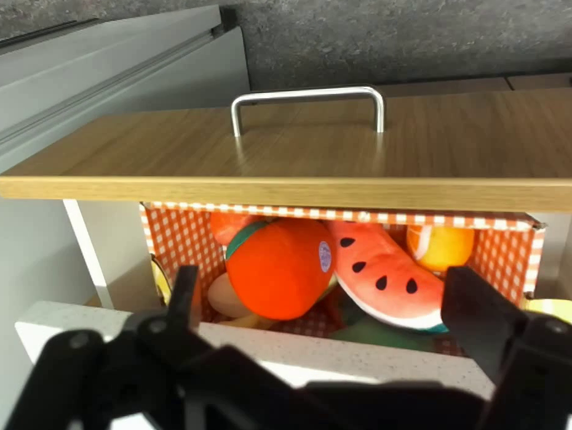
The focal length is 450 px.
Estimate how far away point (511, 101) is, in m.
0.304
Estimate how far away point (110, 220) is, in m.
0.410
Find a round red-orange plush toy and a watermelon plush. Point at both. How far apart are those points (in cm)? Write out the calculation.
Round red-orange plush toy: at (280, 250), depth ≈ 31.0 cm
Watermelon plush: at (395, 290), depth ≈ 29.9 cm
Difference across the image ≈ 7.9 cm
Depth difference = 31.0 - 29.9 = 1.1 cm
Total distance = √(difference across the image² + depth difference²) = √(7.9² + 1.1²) = 8.0 cm
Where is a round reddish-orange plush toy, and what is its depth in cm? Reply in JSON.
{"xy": [228, 223], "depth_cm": 36.4}
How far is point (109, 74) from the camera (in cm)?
59.2
